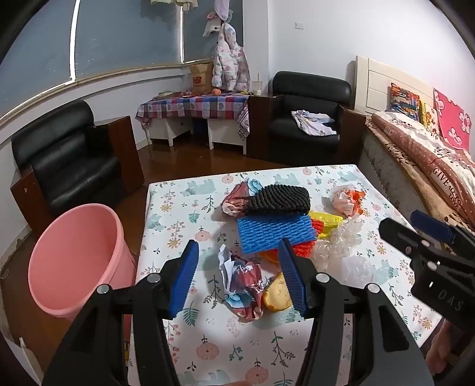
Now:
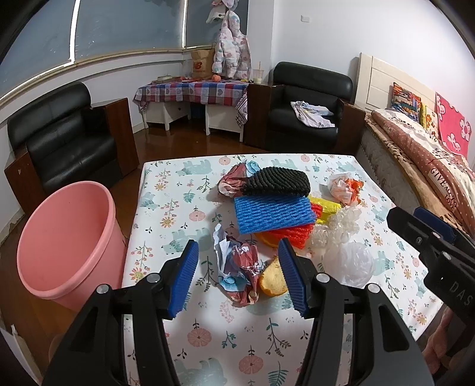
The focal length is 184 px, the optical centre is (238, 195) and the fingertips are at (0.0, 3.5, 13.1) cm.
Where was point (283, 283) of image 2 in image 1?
[286, 297]
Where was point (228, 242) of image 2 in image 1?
[233, 262]
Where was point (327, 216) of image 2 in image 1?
[329, 230]
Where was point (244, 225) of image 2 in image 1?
[247, 246]
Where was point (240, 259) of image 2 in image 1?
[244, 278]
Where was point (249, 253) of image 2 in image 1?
[253, 271]
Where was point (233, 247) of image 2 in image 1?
[238, 267]
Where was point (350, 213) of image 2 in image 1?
[351, 226]
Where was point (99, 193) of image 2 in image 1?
[107, 216]
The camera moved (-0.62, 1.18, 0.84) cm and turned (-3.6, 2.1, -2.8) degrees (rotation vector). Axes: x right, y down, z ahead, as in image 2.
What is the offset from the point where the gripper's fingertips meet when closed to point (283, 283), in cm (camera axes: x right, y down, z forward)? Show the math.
Match in image 1: (286, 297)
Lens distortion: too large to triangulate
Depth ≈ 18.1 cm
Right of the camera ≈ 4.9 cm
Down from the camera ≈ 9.6 cm
From the fingertips = (right, down, depth) - fingertips = (4.9, 9.6, 18.1) - (0.0, 3.5, 13.1) = (4.9, 6.1, 5.0) cm
Would closing now pinch that exact spot? no
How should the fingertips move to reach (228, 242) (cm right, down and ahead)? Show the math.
Match in image 1: (233, 262)
Lens distortion: small
With the camera's turn undone = (233, 262) rotated by (3.6, -2.1, 2.8) degrees = (223, 249)
Disparity in y = 249 - 242 = 7 px, too small to triangulate
Depth ≈ 19.7 cm
Right of the camera = (x - centre x) * depth / focal length = (228 - 238) * 19.7 / 184 = -1.1 cm
Down from the camera = (y - centre y) * depth / focal length = (242 - 195) * 19.7 / 184 = 5.0 cm
From the fingertips = (right, down, depth) - fingertips = (-1.1, 5.0, 19.7) - (0.0, 3.5, 13.1) = (-1.1, 1.5, 6.6) cm
Would closing now pinch that exact spot? no
